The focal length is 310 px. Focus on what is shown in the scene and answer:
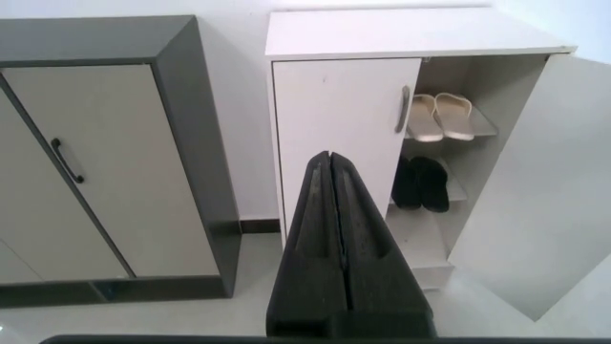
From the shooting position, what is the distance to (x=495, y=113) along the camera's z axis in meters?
0.603

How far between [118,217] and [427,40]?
644 mm

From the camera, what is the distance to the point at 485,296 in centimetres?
87.5

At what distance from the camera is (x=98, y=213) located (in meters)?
0.626

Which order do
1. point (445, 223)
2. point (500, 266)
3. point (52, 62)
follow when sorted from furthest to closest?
point (445, 223), point (500, 266), point (52, 62)

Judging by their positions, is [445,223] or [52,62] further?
[445,223]

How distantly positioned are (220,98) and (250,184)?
0.269 m

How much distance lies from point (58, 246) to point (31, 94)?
37.9 cm

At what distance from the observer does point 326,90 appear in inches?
18.67

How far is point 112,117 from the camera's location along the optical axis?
0.489 meters

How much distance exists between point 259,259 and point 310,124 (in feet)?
1.887

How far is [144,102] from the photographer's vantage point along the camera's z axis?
0.474 metres

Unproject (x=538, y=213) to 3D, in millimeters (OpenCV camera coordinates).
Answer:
(421, 69, 570)

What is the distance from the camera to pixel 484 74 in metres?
0.637

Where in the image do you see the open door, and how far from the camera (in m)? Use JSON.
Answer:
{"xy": [545, 191], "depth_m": 0.545}

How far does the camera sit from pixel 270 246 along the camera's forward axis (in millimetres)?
988

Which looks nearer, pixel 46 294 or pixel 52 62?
pixel 52 62

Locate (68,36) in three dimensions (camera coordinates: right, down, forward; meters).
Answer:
(-0.382, -0.224, 0.517)
